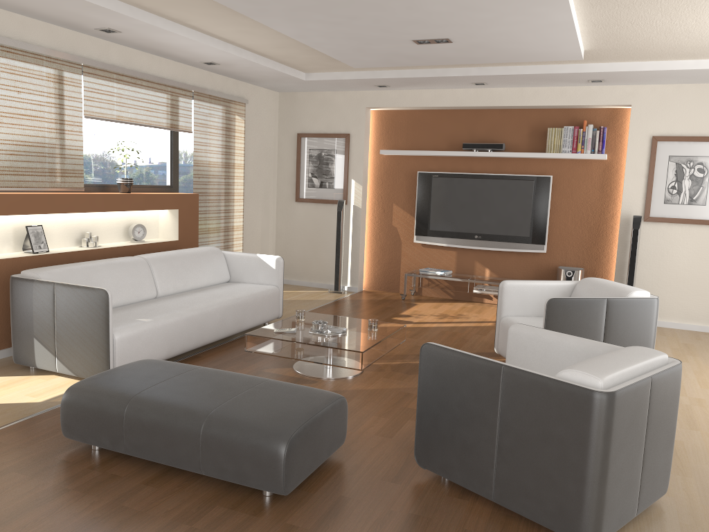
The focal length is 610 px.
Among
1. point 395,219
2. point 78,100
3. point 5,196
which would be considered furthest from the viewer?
point 395,219

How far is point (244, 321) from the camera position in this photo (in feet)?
17.4

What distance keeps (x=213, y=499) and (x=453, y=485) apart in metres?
1.10

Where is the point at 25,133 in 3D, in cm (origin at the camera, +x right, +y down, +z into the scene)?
(-248, -100, 464)

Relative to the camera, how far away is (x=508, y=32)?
14.6ft

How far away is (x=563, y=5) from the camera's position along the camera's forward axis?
377 cm

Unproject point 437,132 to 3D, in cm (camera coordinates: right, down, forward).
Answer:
(101, -163, 750)

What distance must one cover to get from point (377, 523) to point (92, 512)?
3.84 feet

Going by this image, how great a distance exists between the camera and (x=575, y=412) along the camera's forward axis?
232 cm

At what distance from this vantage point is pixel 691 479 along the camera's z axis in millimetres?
3037

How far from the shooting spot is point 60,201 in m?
4.89

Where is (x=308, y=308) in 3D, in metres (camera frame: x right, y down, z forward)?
(-0.50, 0.47, 6.72)

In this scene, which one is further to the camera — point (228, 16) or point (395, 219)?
point (395, 219)

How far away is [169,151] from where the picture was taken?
6509 millimetres

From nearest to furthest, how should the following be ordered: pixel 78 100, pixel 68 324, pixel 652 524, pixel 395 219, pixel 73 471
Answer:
pixel 652 524 → pixel 73 471 → pixel 68 324 → pixel 78 100 → pixel 395 219

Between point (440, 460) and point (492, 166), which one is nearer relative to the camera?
point (440, 460)

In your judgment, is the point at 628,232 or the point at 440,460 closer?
the point at 440,460

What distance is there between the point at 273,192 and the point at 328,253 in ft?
3.60

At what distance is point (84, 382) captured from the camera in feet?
10.1

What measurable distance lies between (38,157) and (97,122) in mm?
969

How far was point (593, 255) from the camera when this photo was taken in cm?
696

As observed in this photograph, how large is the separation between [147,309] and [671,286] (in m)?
5.23

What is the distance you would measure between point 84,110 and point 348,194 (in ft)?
11.4
